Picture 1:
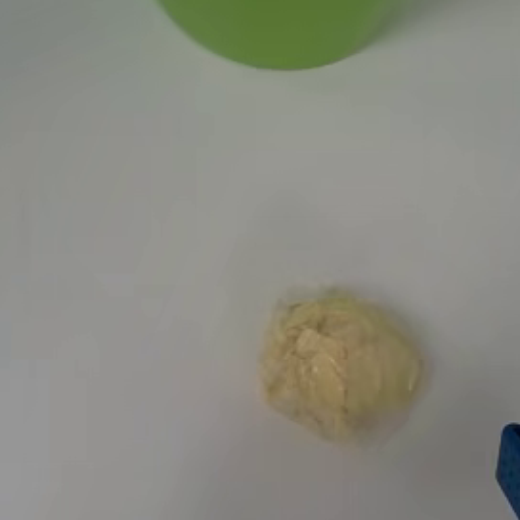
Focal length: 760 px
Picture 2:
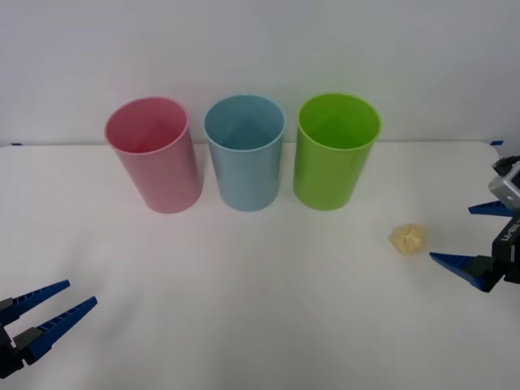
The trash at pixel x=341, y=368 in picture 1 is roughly 0.067 metres across.
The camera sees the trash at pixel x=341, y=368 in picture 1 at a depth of 0.297 metres.
